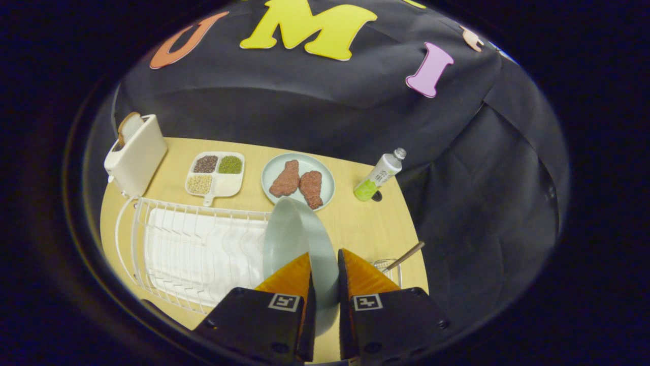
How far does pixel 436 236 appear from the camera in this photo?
75.2 cm

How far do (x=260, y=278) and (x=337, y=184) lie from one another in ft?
1.292

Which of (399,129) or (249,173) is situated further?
(399,129)

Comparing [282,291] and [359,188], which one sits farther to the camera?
[359,188]

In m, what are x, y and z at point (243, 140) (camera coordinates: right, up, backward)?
(-0.339, 0.218, -0.554)

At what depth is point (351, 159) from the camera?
29.95 inches

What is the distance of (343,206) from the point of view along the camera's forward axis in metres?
0.484

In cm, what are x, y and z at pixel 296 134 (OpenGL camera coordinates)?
(-12.7, 23.6, -59.5)

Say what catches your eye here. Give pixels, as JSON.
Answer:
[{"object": "plate", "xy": [299, 239]}]

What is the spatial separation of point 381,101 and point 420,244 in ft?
1.818

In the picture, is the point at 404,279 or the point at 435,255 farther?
the point at 435,255

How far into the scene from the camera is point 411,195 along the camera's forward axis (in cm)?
97.9

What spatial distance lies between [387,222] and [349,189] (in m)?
0.178

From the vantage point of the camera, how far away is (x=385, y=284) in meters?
0.081

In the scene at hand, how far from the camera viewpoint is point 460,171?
2.162ft

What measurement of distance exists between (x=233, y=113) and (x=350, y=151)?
20.64 inches

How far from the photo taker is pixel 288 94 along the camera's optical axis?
44.0 cm

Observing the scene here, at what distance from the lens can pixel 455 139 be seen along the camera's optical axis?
0.680 m
